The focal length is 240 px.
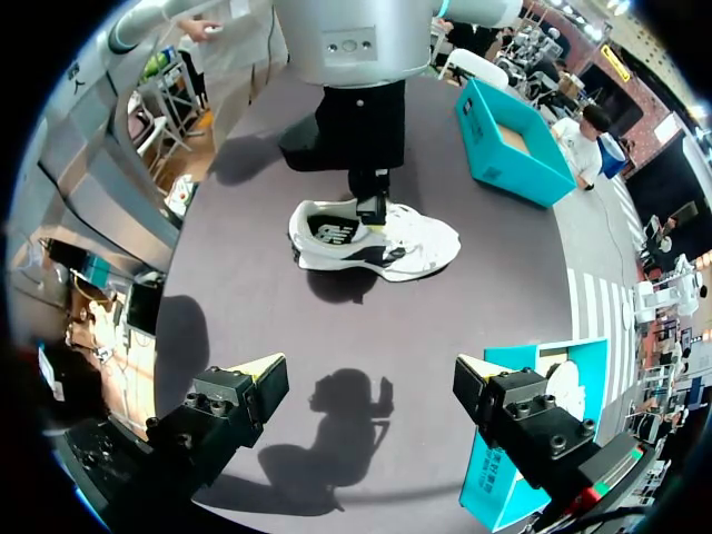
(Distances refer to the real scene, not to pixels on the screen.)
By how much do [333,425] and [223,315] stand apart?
0.862 feet

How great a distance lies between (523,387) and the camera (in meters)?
0.062

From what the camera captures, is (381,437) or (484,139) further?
(484,139)

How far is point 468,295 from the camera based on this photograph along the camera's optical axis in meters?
0.428

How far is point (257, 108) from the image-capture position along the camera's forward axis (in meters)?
0.494

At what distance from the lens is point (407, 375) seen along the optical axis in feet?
1.204

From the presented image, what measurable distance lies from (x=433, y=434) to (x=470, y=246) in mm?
380

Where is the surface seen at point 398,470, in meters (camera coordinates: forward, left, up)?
(0.311, -0.049, -0.354)

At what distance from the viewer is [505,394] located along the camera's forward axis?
6.2 cm

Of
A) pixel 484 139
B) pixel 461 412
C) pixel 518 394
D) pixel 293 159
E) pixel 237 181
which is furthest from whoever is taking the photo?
pixel 484 139

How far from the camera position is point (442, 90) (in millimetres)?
663

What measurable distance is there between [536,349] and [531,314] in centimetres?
21.4

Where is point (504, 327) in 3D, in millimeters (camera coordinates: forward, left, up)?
(422, -275, -112)

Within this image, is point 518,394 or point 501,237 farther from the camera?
point 501,237

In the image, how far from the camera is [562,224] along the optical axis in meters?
1.728

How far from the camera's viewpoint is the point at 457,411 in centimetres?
35.9

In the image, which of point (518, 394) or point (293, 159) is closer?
point (518, 394)

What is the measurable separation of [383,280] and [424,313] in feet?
0.305

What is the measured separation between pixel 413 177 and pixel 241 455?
0.663m

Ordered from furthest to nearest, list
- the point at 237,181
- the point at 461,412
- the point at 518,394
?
1. the point at 237,181
2. the point at 461,412
3. the point at 518,394

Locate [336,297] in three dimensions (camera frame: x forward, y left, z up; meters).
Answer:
(0.386, 0.059, -0.040)

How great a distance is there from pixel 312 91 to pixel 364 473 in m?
0.957

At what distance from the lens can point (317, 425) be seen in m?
0.318
